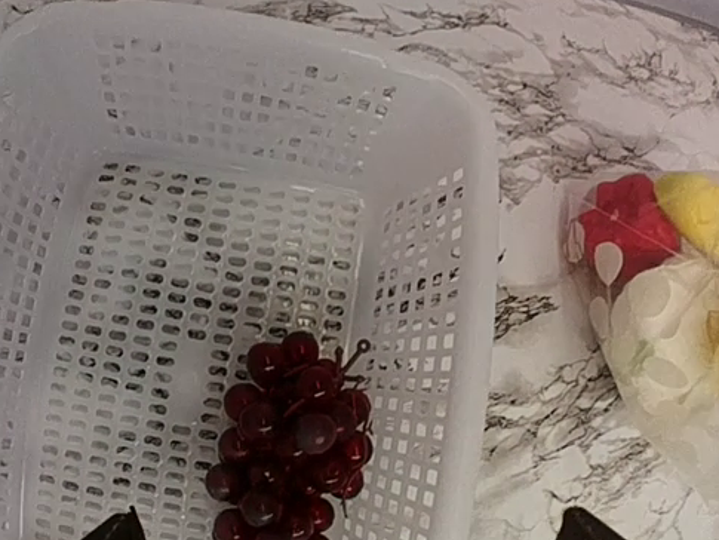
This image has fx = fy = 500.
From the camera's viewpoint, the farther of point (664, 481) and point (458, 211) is point (664, 481).
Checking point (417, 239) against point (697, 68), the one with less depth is point (417, 239).
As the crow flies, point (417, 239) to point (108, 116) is 198 millimeters.
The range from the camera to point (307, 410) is 229 millimeters.
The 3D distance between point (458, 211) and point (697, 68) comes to 476 millimeters.
